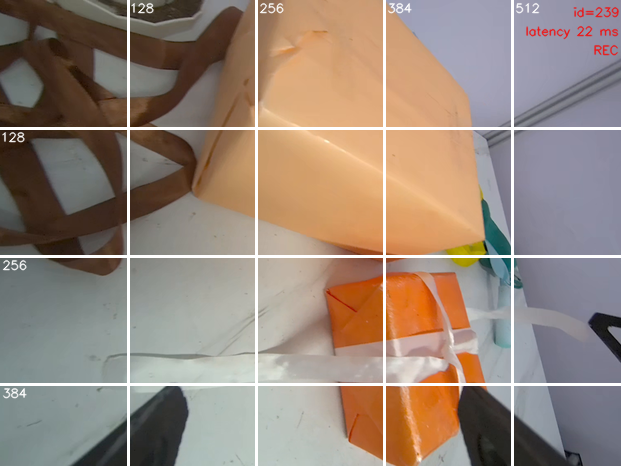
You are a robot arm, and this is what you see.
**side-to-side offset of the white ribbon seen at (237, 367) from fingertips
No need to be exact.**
7 cm to the left

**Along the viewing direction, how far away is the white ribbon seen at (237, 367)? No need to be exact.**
22 cm

